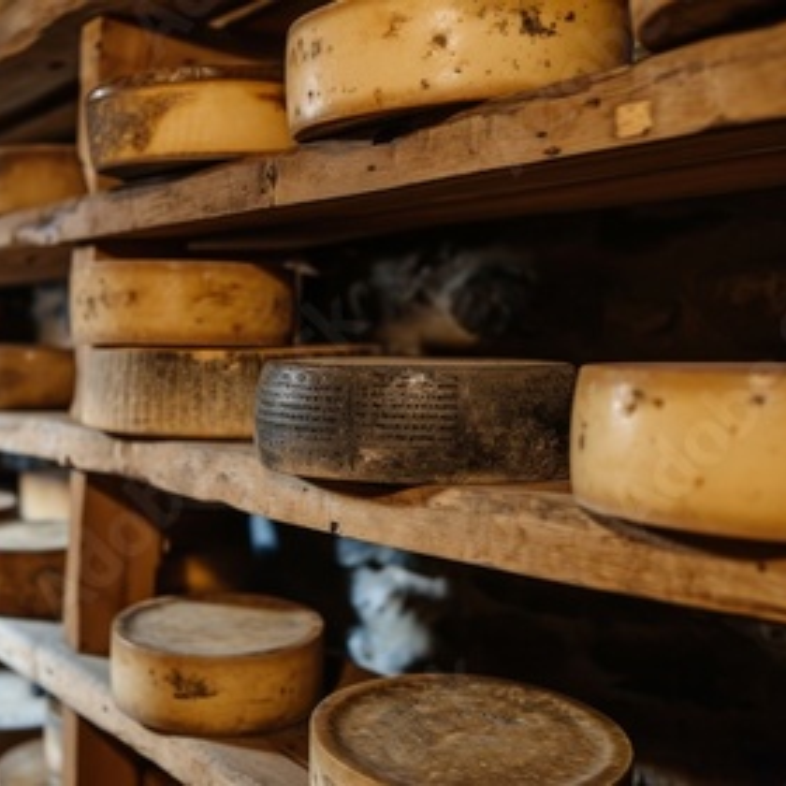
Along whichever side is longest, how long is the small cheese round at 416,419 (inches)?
11.0
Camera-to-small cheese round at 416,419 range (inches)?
44.6
